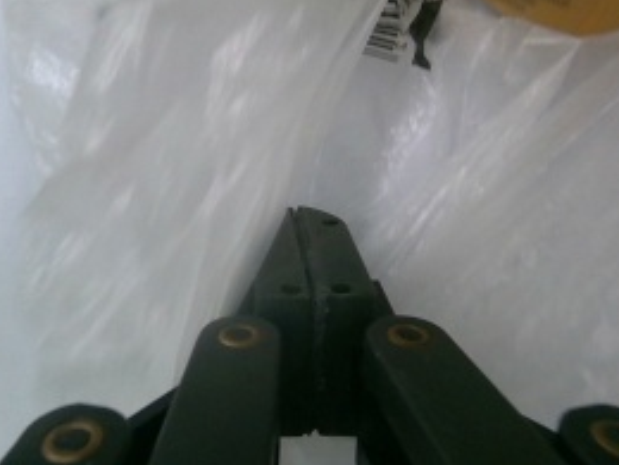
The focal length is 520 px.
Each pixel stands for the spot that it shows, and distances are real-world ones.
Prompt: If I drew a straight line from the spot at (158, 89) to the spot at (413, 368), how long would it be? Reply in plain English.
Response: Between the spot at (158, 89) and the spot at (413, 368), the distance is 9.4 cm.

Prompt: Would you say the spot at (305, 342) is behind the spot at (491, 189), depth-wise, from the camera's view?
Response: no

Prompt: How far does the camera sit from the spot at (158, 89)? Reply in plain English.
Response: The distance between the lens and the spot at (158, 89) is 12.7 cm.

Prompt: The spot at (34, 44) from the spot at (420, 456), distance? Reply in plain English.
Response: Straight-line distance, the spot at (34, 44) to the spot at (420, 456): 12.7 cm.

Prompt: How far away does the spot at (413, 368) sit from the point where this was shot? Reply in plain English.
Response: The camera sees the spot at (413, 368) at a depth of 6.8 cm.

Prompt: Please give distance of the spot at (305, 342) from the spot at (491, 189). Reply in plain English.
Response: Measured in 3D, the distance from the spot at (305, 342) to the spot at (491, 189) is 7.7 cm.

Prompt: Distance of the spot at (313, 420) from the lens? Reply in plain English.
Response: The range from the camera to the spot at (313, 420) is 8.3 cm.

